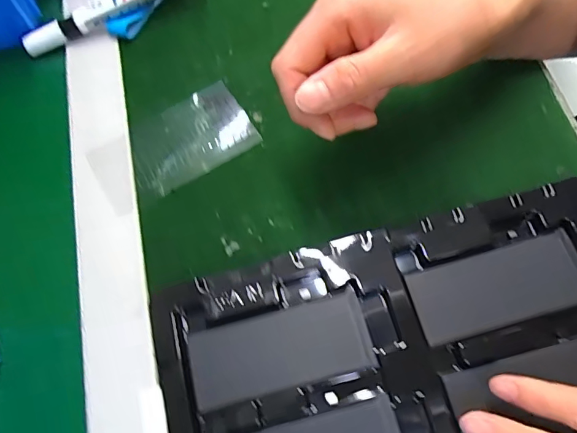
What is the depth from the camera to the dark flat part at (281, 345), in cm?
24.9
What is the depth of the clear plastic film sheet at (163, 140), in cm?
31.0
